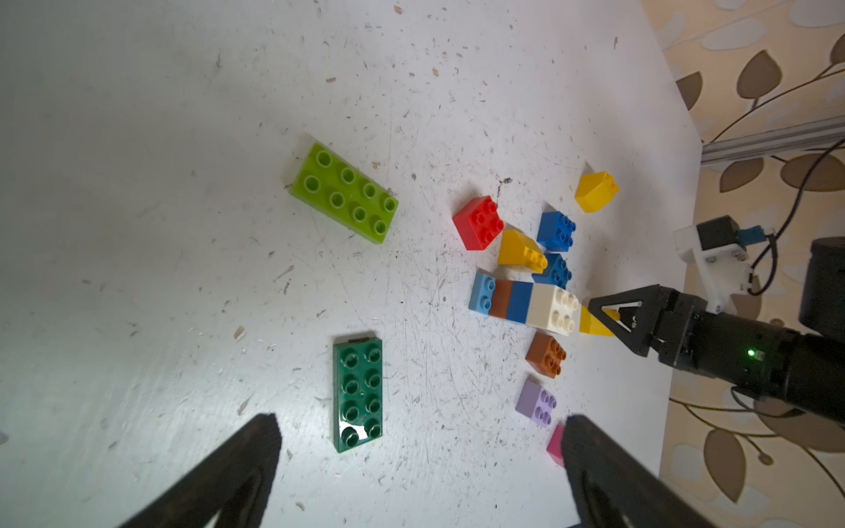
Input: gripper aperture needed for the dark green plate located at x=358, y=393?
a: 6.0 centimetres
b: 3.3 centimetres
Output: b
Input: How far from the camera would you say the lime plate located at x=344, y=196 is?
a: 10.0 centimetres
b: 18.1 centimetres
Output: b
